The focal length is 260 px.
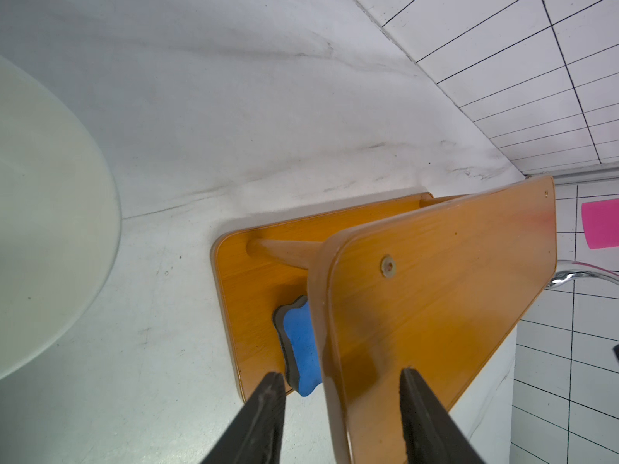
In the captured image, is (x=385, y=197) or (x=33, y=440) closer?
(x=33, y=440)

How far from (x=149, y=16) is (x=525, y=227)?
30.6 centimetres

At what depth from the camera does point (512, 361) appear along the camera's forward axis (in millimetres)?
548

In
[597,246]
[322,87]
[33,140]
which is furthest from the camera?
[597,246]

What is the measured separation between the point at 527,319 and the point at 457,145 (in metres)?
0.498

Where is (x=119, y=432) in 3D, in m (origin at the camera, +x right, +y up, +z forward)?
(-0.115, -0.115, 0.171)

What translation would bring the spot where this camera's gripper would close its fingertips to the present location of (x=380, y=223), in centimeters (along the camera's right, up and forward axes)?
(1.8, 5.4, 0.3)

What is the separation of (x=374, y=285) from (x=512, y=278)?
14.8 cm

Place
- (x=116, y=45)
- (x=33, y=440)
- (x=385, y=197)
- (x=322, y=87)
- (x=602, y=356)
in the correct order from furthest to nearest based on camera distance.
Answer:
(x=602, y=356) > (x=385, y=197) > (x=322, y=87) > (x=116, y=45) > (x=33, y=440)

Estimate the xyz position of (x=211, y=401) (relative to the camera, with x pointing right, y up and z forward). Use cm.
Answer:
(-7.1, -11.8, 20.0)

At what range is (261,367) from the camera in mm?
214

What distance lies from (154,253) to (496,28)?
43.0 cm

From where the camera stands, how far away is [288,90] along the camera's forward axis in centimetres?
24.0

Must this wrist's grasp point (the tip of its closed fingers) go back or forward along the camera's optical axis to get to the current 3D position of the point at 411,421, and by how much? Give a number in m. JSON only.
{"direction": "back", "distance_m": 0.028}

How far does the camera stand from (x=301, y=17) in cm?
24.9

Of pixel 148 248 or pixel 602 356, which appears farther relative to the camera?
pixel 602 356

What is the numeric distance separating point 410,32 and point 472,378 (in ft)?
1.224

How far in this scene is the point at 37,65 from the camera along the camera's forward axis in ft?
0.508

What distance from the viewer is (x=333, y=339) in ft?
0.272

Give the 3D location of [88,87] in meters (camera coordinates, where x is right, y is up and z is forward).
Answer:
(-0.127, 0.079, 0.166)

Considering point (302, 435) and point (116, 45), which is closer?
point (116, 45)

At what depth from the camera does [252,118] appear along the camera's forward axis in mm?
221

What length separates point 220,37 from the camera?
0.682 feet

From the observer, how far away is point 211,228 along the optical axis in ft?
0.662

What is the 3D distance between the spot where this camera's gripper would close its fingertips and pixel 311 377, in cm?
13.3

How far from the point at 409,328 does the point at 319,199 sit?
17.0 cm

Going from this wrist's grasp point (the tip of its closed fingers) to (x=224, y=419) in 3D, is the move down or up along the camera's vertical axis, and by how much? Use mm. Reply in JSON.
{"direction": "down", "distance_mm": 83}
